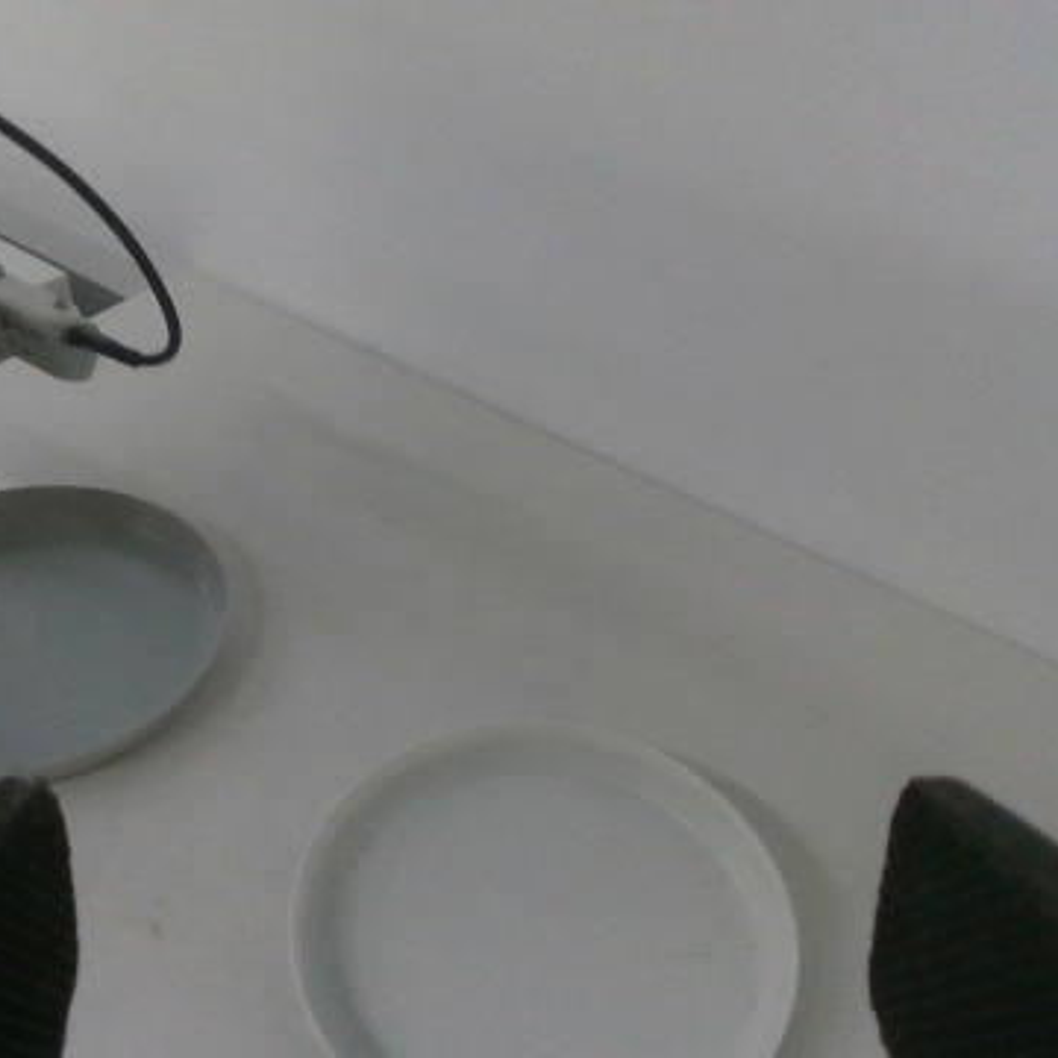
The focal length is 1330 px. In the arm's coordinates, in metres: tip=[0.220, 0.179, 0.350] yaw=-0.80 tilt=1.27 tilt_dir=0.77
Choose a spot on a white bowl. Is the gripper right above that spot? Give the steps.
White bowl: at (545, 894)
Where the gripper would land: below the image
Error right in the image ≈ 0.046 m
Error up in the image ≈ 0.257 m
Image right, in the arm's axes = (cos(yaw), sin(yaw)) = (cos(-0.80), sin(-0.80)) = (0.697, -0.717)
Image up, in the arm's axes = (-sin(yaw), cos(yaw)) = (0.717, 0.697)
Move = error right · image right + error up · image up = 0.046 · (0.697, -0.717) + 0.257 · (0.717, 0.697) = (0.216, 0.146) m
New position = tip + move = (0.220, 0.179) + (0.216, 0.146) = (0.436, 0.325) m
Length of the move = √(0.216² + 0.146²) = 0.261 m
Lined up (within 0.02 m)? 0.261 ≥ 0.02, so no
